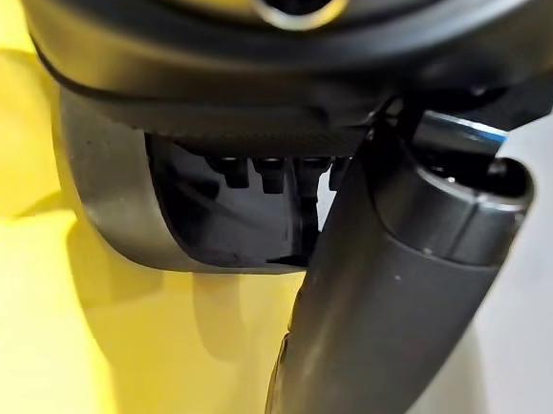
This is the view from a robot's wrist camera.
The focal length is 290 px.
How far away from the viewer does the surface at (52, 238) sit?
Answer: About 8.4 centimeters
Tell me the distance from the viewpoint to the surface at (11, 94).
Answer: About 8.1 centimeters
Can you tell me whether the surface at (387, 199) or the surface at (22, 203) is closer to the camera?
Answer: The surface at (387, 199)
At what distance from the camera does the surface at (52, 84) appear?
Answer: About 9.1 centimeters
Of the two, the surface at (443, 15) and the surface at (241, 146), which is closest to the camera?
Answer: The surface at (443, 15)
